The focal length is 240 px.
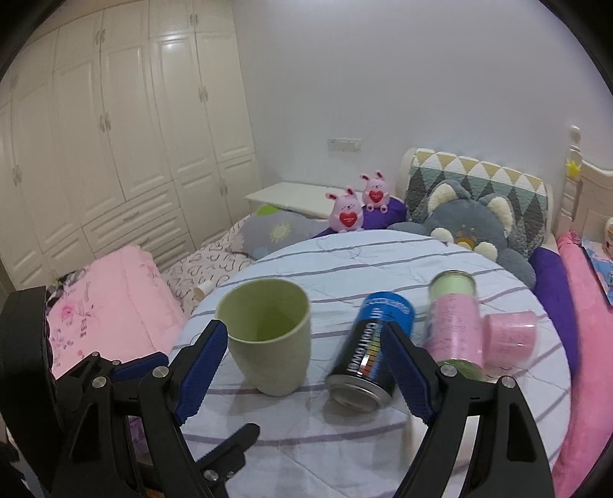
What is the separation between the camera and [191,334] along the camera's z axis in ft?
0.944

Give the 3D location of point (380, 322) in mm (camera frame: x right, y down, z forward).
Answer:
(70, 55, 202)

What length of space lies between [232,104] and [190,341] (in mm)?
1933

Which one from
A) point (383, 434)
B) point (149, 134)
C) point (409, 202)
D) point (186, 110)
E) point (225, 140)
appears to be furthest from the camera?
point (225, 140)

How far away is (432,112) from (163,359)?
1260 mm

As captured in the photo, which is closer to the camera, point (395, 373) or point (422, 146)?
point (395, 373)

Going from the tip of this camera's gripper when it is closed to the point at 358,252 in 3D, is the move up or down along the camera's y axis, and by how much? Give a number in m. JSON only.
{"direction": "up", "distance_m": 0.053}

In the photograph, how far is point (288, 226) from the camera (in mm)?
1152

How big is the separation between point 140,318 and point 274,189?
1321 mm

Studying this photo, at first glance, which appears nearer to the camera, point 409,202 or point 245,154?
point 409,202

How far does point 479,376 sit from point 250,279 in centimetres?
34.2

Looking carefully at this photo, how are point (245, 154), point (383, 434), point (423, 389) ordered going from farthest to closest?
point (245, 154) → point (383, 434) → point (423, 389)

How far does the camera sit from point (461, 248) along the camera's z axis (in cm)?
37.8

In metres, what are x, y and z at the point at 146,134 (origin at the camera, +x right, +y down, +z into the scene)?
(-1.078, -0.885, 1.193)

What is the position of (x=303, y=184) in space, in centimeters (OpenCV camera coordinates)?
(0.8, -57.2, 167.9)

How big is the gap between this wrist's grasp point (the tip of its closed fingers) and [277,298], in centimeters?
8.8

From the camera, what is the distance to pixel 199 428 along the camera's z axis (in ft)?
0.575

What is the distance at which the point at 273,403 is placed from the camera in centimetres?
20.1

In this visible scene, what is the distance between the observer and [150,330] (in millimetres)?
579

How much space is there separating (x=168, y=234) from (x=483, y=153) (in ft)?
6.640

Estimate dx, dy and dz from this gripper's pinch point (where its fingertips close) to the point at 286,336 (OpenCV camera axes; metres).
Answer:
(-0.012, 0.014, 0.027)

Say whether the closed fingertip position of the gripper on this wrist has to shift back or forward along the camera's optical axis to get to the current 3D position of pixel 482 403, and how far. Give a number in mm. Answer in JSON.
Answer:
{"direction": "back", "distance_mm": 77}

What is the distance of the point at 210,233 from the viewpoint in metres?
1.841

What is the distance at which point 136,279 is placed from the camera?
787 mm

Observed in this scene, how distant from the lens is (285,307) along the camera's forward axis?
0.703 feet

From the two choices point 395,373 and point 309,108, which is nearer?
point 395,373

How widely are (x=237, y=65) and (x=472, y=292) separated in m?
2.183
